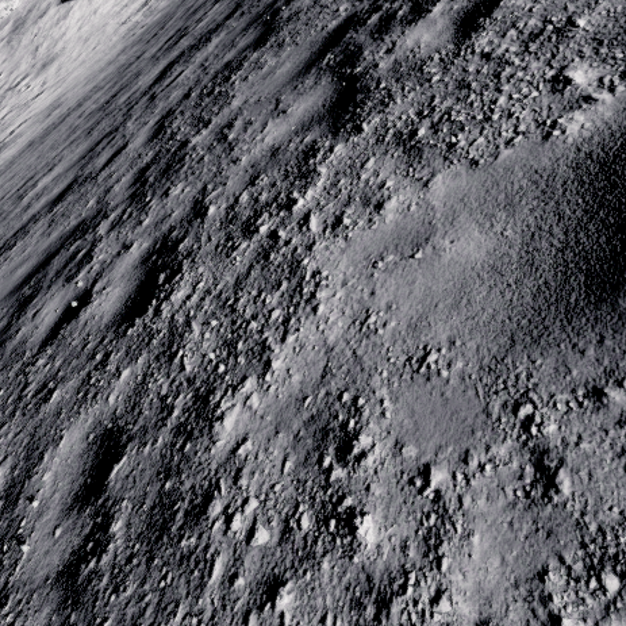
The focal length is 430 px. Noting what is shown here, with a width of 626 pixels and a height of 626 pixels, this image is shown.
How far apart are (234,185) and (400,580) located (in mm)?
3160

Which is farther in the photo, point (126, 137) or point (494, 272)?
point (126, 137)

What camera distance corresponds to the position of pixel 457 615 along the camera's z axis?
1149 millimetres

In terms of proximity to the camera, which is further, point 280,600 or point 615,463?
point 280,600

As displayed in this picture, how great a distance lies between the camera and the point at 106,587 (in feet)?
6.14

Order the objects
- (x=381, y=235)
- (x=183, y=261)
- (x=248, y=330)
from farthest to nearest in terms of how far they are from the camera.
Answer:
(x=183, y=261)
(x=248, y=330)
(x=381, y=235)

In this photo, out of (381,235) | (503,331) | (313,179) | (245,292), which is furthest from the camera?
(313,179)

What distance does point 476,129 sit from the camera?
233 cm

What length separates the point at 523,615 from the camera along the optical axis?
107cm

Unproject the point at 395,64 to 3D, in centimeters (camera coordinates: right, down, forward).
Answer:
(68, -202, 341)

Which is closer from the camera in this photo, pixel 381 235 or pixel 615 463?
pixel 615 463

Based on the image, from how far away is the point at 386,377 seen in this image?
1.70m

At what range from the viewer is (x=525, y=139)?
2061mm

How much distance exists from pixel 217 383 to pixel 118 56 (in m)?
22.6

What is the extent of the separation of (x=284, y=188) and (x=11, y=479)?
2528mm

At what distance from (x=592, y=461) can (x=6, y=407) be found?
3852 mm

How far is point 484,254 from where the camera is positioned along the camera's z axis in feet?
5.86

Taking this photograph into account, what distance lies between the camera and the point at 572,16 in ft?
8.07

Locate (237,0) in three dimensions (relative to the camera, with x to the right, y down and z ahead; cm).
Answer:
(-180, -754, 1034)

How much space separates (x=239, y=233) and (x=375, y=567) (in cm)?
233

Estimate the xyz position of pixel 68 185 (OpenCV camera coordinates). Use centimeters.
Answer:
(-409, -215, 753)

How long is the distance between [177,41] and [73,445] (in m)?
12.3

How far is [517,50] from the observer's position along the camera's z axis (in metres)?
2.57
